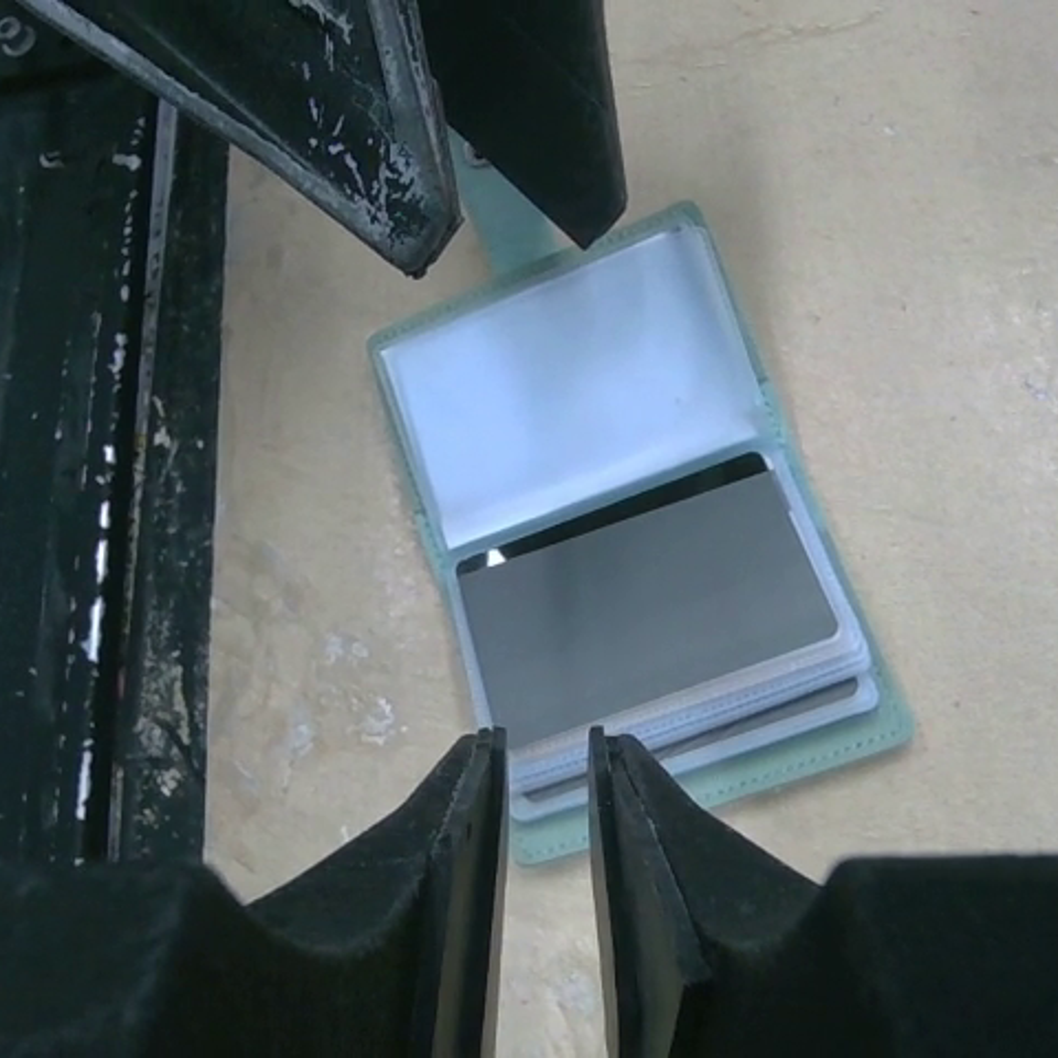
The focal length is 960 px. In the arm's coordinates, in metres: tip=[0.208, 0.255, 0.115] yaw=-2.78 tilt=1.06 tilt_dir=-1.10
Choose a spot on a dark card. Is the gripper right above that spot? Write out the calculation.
Dark card: pixel (646, 607)
Going straight down, the gripper lands at: (628, 807)
Gap right in the image ≈ 0.009 m
Gap up in the image ≈ 0.047 m
Image right, in the arm's axes = (cos(yaw), sin(yaw)) = (cos(-2.78), sin(-2.78)) = (-0.935, -0.354)
Image up, in the arm's axes = (-sin(yaw), cos(yaw)) = (0.354, -0.935)
Move = gap right * image right + gap up * image up = 0.009 * (-0.935, -0.354) + 0.047 * (0.354, -0.935) = (0.008, -0.047) m
New position = tip + move = (0.208, 0.255) + (0.008, -0.047) = (0.216, 0.208) m
Distance to move = sqrt(0.008^2 + (-0.047)^2) = 0.048 m
Lined up (within 0.02 m)? 0.048 >= 0.02, so no
